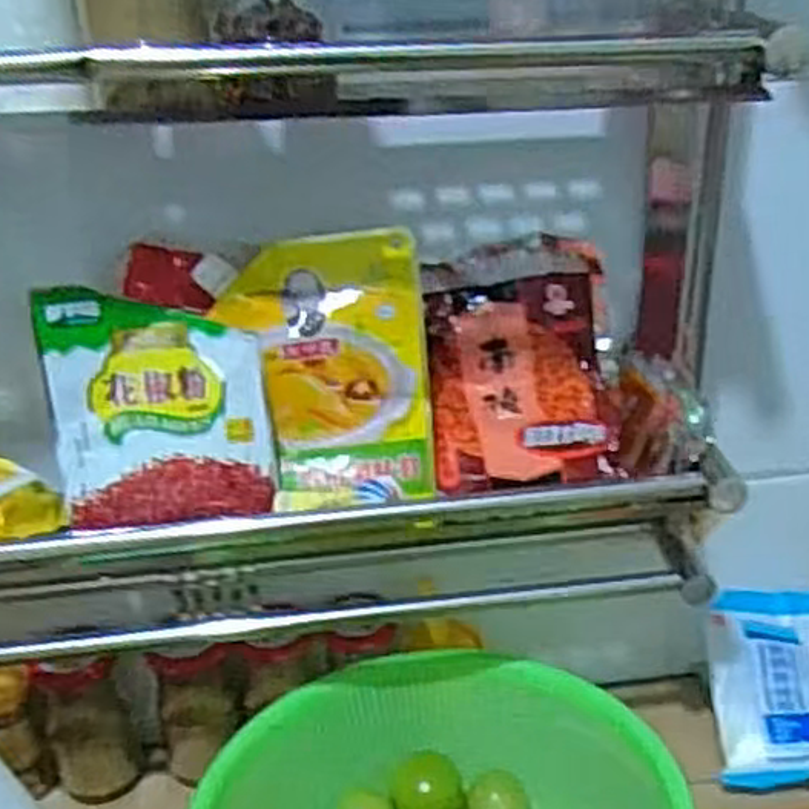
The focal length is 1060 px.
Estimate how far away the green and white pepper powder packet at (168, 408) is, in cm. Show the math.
Edge pixels: (48, 406), (267, 406)
Real size ~ 12.7 cm
Apparent size = 267 - 48 = 219 px
Depth = focal length * real size / apparent size = 1060 * 12.7 / 219 = 61.5 cm
